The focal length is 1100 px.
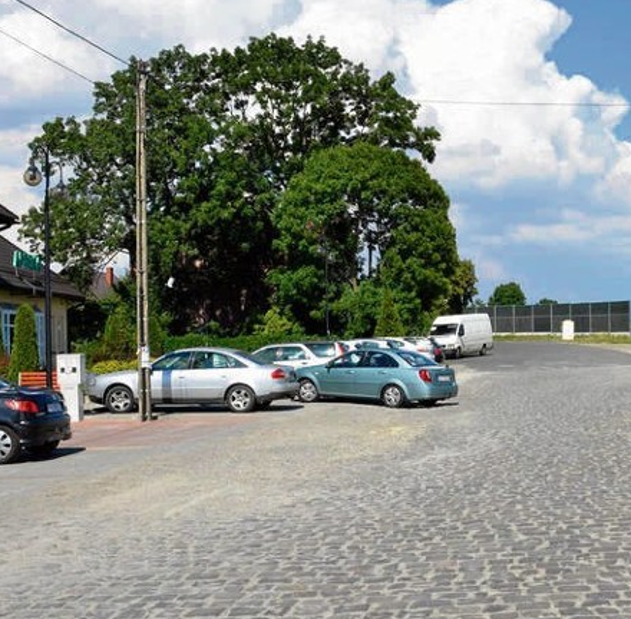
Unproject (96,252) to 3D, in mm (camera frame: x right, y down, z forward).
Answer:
(-10323, -2676, 51613)

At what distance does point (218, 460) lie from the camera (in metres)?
16.0

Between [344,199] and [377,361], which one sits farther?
[344,199]

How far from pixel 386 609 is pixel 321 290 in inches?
1906

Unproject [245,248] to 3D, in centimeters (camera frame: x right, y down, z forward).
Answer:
(-347, -304, 5477)

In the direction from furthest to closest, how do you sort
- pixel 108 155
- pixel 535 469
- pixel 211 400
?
pixel 108 155 > pixel 211 400 > pixel 535 469

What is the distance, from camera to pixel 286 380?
88.2ft

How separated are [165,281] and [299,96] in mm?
11842

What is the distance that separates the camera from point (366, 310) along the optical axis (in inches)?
2114

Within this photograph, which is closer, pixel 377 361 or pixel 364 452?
pixel 364 452

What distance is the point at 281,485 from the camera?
13.0 meters

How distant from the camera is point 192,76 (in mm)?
56104

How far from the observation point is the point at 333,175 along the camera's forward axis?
5278 cm

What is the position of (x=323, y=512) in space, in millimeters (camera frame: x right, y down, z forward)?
(77, 1990, 10785)

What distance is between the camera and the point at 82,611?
683 cm

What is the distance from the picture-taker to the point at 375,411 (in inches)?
1020

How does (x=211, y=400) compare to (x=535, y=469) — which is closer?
(x=535, y=469)

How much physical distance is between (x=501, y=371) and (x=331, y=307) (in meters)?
11.6

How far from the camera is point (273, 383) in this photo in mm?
26649

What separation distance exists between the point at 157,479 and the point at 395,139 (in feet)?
154

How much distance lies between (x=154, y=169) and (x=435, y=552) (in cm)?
4506

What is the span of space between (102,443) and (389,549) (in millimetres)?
11921

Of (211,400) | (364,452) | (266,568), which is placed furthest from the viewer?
(211,400)
